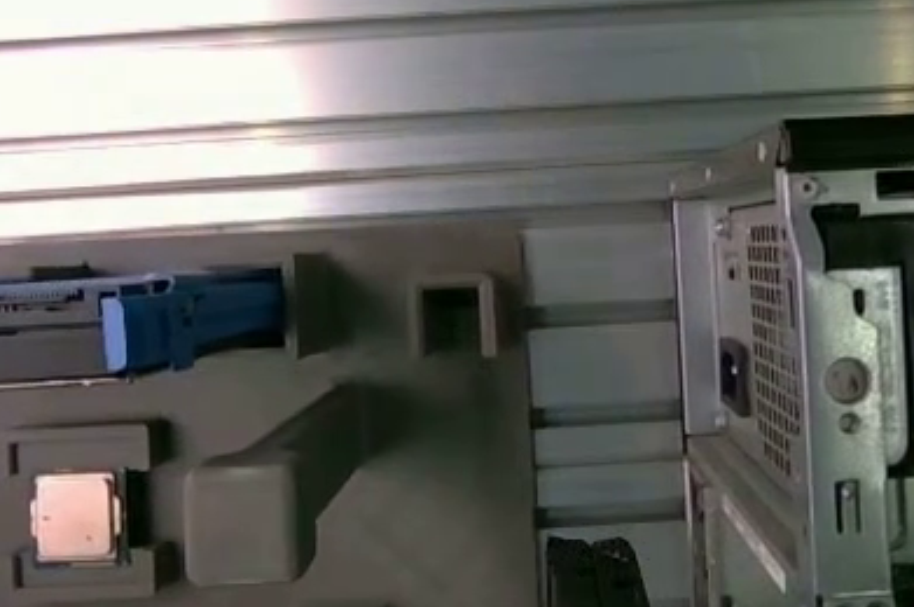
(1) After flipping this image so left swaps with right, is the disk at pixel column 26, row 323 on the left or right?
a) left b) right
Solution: b)
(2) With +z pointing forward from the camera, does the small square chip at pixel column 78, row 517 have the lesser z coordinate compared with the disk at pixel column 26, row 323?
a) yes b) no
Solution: b)
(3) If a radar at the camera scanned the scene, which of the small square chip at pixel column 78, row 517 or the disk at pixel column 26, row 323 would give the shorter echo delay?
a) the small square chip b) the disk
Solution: b)
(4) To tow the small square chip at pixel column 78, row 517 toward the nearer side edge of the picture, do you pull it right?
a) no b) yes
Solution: a)
